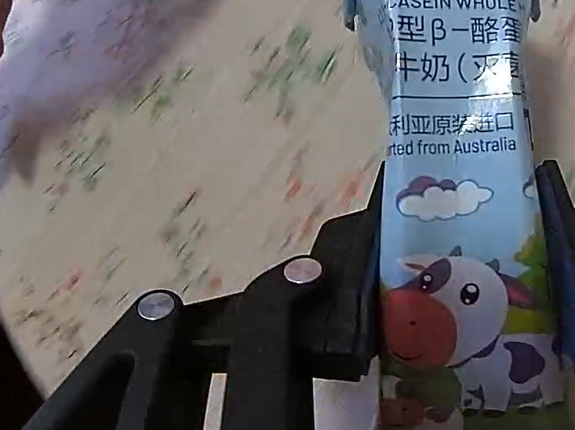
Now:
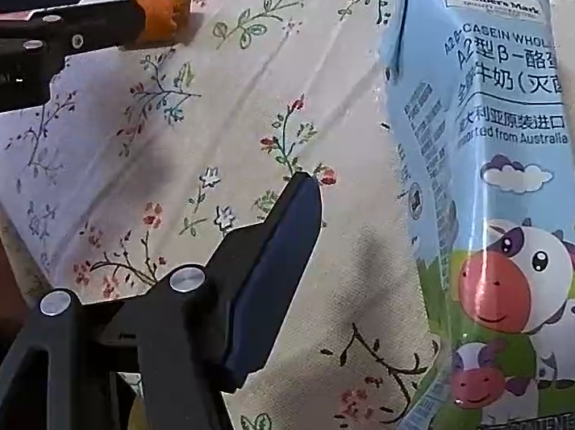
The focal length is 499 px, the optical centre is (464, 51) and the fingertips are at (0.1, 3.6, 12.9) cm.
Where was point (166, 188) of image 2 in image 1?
[82, 256]
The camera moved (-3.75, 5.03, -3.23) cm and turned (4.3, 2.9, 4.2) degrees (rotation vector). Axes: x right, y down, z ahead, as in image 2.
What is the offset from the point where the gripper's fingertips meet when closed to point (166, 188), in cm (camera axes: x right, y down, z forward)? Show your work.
Match in image 1: (82, 256)
Lens distortion: too large to triangulate
Depth ≈ 15.7 cm
Right of the camera ≈ -11.1 cm
Down from the camera ≈ 5.1 cm
Offset = (right, down, depth) - fingertips = (-11.1, 5.1, 15.7) - (0.1, 3.6, 12.9) = (-11.2, 1.5, 2.8) cm
Is that point where the fingertips would close? no
